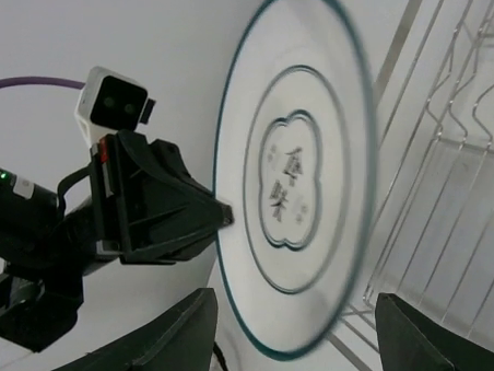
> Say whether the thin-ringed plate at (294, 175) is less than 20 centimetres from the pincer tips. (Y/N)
Y
